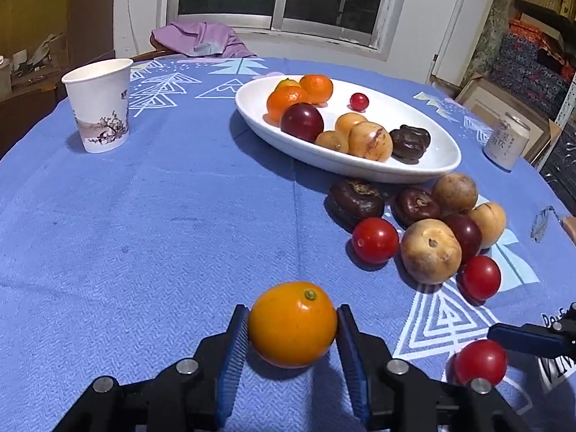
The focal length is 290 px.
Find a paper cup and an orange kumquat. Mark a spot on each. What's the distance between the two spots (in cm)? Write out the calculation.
Paper cup: at (99, 105), depth ≈ 19.3 cm
Orange kumquat: at (292, 324), depth ≈ 10.3 cm
Difference in the image plane ≈ 23.4 cm
Depth difference = 19.3 − 10.3 = 9.0 cm
Distance = √(difference in the image plane² + depth difference²) = √(23.4² + 9.0²) = 25.1 cm
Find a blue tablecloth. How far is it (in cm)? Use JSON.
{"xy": [111, 239], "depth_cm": 16.1}
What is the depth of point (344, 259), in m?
0.185
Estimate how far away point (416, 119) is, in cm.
34.1
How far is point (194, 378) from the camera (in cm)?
7.1
